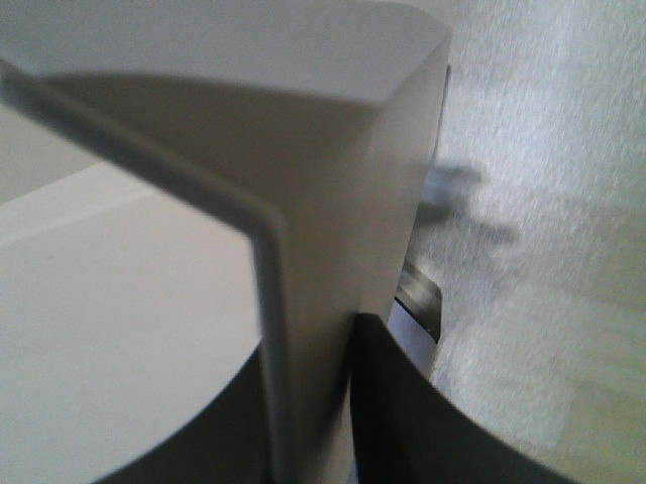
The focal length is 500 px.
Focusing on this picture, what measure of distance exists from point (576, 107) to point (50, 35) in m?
0.672

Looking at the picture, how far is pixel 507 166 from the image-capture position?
672 mm

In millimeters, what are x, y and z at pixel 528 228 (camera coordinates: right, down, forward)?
(274, 3, 678)

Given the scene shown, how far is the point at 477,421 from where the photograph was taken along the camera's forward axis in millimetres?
1133

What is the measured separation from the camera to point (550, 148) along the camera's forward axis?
0.651 meters

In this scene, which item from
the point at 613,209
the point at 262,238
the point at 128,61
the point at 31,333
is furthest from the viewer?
the point at 613,209

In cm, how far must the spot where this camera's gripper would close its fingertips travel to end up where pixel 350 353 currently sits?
0.9

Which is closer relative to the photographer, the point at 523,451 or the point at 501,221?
the point at 501,221

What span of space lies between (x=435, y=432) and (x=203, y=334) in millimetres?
224

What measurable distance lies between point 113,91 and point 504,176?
2.174ft

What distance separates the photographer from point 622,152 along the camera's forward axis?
0.632 meters

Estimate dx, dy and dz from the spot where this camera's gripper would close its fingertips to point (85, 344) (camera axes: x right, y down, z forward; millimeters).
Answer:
(-134, 36, 161)

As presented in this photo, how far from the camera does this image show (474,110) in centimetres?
67.3

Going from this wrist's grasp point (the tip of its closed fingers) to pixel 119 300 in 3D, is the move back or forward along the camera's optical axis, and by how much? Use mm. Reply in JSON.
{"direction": "forward", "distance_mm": 189}

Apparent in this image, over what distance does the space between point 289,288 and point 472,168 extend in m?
0.652

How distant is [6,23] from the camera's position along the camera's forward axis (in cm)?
7.9

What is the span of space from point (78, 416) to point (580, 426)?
65.1 cm

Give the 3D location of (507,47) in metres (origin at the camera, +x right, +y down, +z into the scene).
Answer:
(0.223, -0.218, 0.618)

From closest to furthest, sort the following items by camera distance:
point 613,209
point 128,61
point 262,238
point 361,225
point 262,238
point 128,61
point 361,225
point 613,209

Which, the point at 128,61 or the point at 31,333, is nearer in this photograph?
the point at 128,61

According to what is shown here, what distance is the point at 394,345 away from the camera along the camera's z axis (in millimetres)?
99

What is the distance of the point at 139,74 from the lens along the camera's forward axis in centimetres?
8.1

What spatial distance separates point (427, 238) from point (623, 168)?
0.257m

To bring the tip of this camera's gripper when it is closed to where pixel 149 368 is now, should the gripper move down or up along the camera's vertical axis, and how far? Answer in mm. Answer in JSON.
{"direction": "down", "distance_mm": 44}

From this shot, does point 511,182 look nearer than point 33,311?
No

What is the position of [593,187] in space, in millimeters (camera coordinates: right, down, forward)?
(343, -50, 648)

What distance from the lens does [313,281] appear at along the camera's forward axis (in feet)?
0.268
